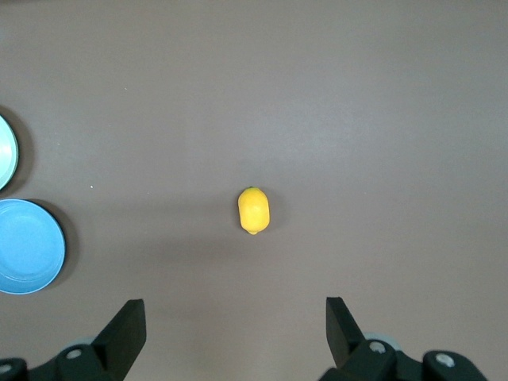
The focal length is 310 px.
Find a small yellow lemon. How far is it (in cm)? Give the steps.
Position in the image: (254, 209)
Edges: (251, 187), (257, 232)
Apparent size = √((257 − 251)² + (232 − 187)²) = 45 px
True size ≈ 8.6 cm
Distance from the camera = focal length × true size ÷ apparent size = 310 × 8.6 ÷ 45 = 59.2 cm
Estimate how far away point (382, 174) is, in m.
0.616
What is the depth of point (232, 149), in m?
0.617
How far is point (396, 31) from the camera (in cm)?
58.8
